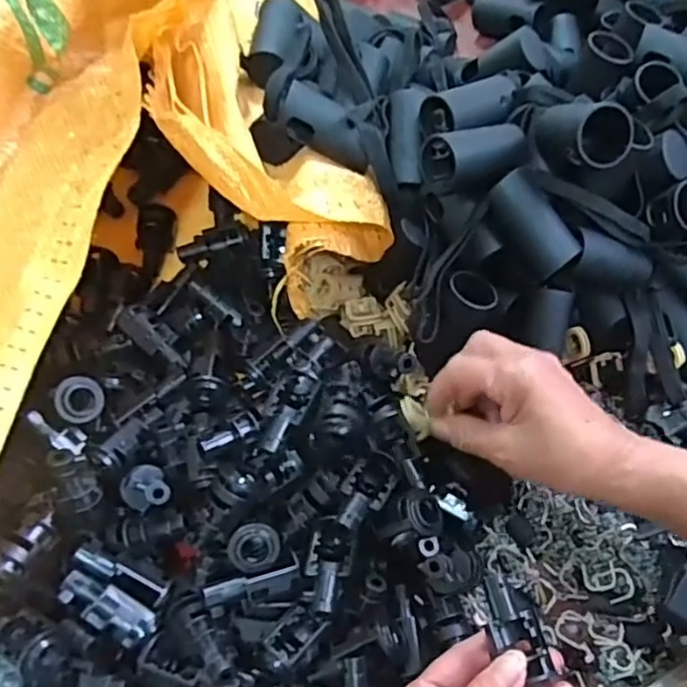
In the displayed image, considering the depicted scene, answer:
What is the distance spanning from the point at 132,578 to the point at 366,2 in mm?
543

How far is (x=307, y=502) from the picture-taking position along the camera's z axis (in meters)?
0.37

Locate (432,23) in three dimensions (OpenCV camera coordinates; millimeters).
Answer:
(79, -261, 562)

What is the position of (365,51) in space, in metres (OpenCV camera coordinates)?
(0.019, -0.189, 0.451)

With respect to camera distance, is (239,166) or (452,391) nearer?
(452,391)

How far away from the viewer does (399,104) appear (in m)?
0.43

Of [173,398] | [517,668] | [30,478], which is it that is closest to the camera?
[517,668]

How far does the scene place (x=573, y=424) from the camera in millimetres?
312

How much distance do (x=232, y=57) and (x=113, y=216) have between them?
0.629ft

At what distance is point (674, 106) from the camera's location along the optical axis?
384mm

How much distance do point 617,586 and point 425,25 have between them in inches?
18.15

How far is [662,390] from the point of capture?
38.7 centimetres

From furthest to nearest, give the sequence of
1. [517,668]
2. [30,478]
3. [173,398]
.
[173,398] → [30,478] → [517,668]

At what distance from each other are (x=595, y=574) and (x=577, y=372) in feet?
0.43

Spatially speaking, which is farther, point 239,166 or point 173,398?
point 173,398

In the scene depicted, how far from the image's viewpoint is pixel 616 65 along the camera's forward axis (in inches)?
16.10

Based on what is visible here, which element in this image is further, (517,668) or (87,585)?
(87,585)

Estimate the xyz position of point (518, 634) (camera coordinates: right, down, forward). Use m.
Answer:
(0.085, 0.141, 0.292)

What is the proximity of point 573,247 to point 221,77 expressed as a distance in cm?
22.8

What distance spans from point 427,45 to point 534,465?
386 mm

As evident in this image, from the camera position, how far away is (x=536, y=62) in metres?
0.46

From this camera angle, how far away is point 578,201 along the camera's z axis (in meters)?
0.39

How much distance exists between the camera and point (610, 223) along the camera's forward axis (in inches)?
15.24
